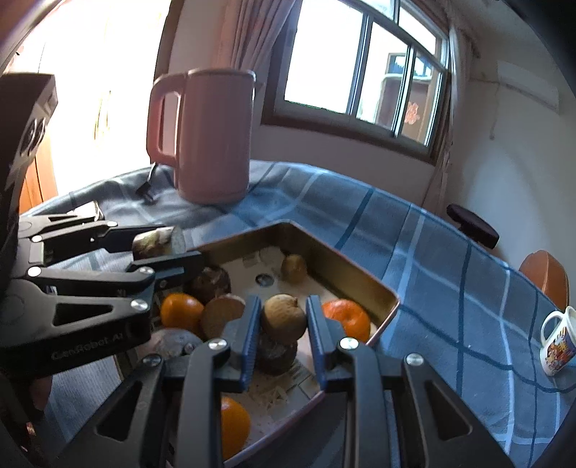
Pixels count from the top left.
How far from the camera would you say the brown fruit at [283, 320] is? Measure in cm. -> roughly 10.6 centimeters
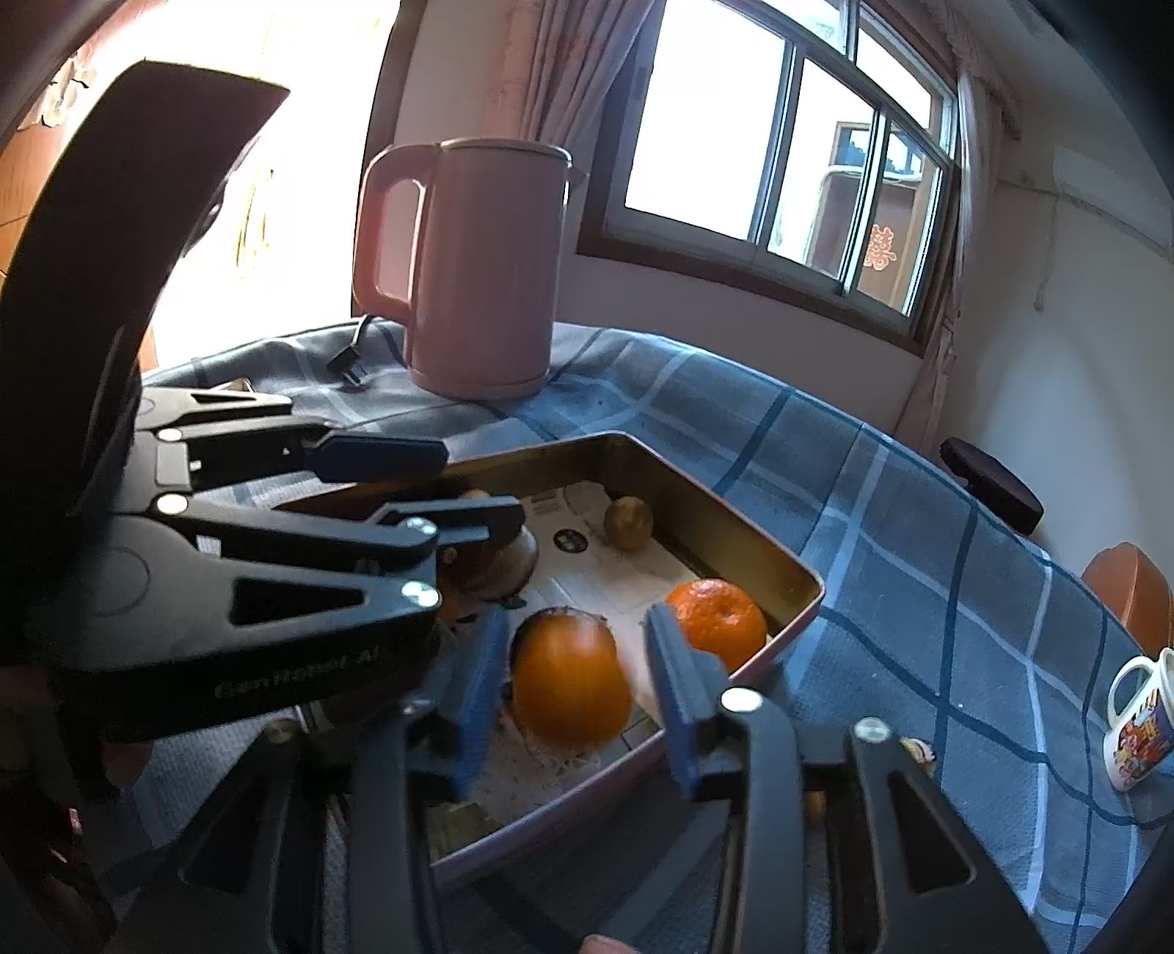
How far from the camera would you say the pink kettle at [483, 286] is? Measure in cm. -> roughly 32.9 centimeters
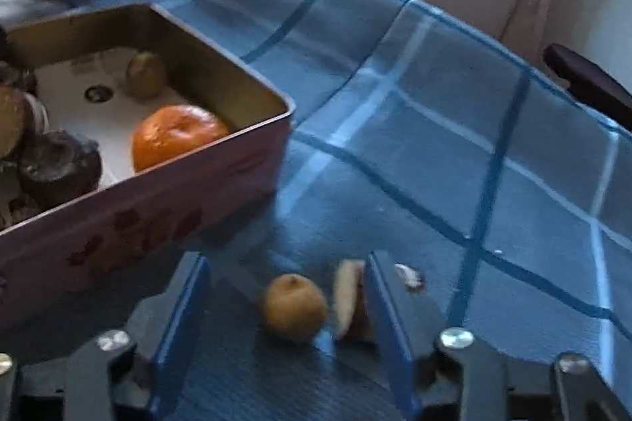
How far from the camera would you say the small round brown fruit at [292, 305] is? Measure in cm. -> roughly 13.9 centimeters
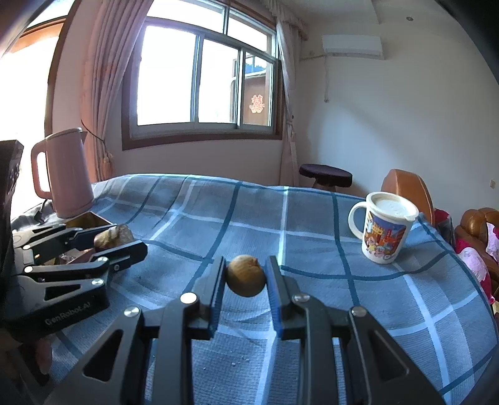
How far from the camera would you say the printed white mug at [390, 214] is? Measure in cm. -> roughly 21.3 centimeters
